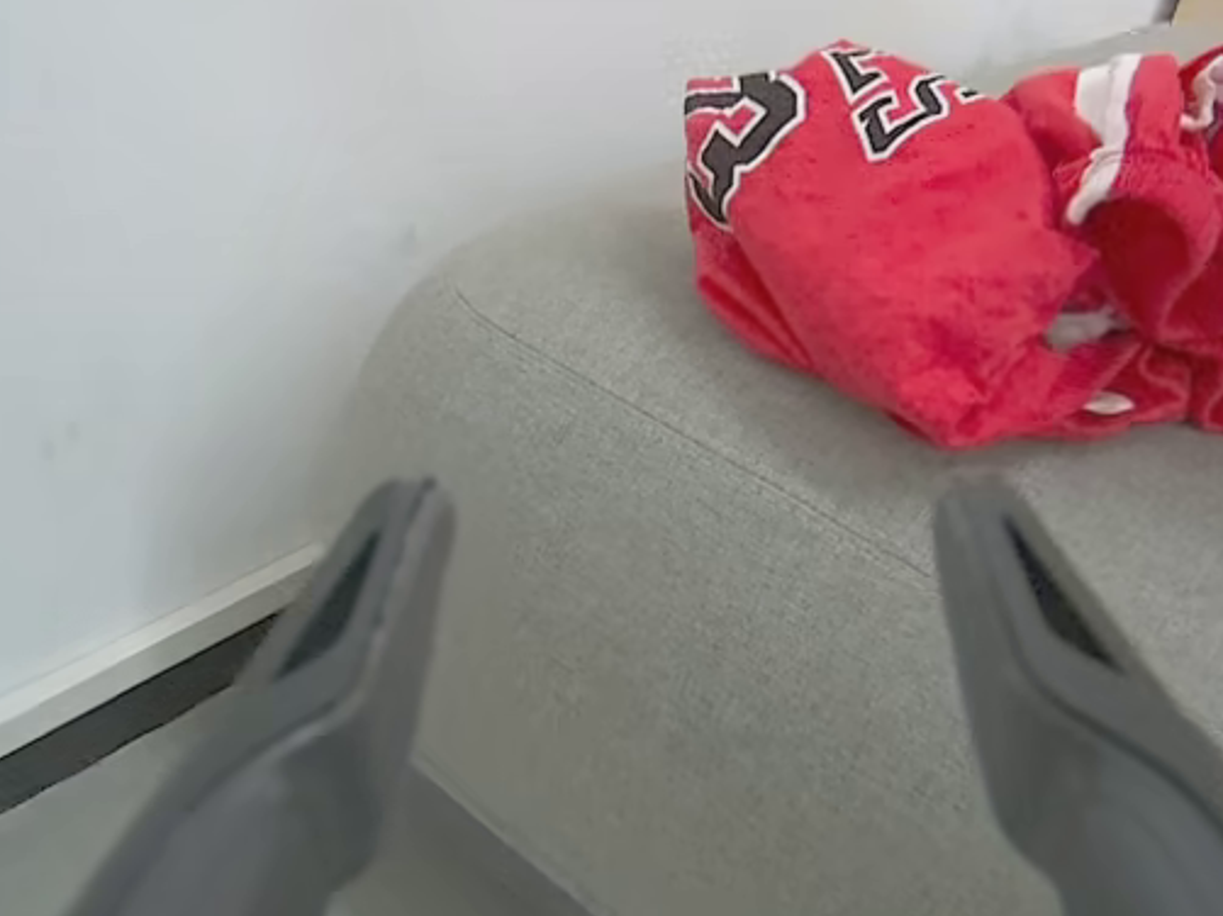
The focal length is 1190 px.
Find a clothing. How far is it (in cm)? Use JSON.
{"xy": [1046, 261], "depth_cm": 39.2}
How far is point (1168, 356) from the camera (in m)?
0.425
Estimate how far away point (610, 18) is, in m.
0.725
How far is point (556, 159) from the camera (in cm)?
74.9
